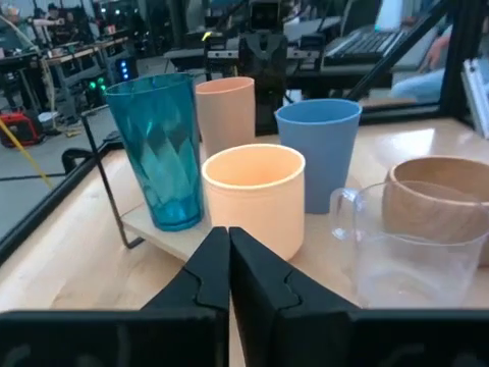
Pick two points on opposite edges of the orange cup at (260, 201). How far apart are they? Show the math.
True size ≈ 7.8 cm
Edge pixels: (206, 200), (303, 202)
Size in the image = √((303 − 206)² + (202 − 200)²) = 97 px
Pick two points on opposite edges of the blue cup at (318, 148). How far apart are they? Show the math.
True size ≈ 12.3 cm
Edge pixels: (318, 99), (318, 213)
Size in the image = 213 − 99 = 114 px
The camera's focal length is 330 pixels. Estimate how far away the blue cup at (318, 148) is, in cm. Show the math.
Depth = focal length × true size / size in the image = 330 × 12.3 / 114 = 35.6 cm
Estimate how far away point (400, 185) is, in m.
0.26
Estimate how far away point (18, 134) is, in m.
3.90
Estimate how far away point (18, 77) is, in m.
3.95
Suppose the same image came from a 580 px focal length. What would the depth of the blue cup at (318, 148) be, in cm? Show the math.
Depth = focal length × true size / size in the image = 580 × 12.3 / 114 = 62.6 cm
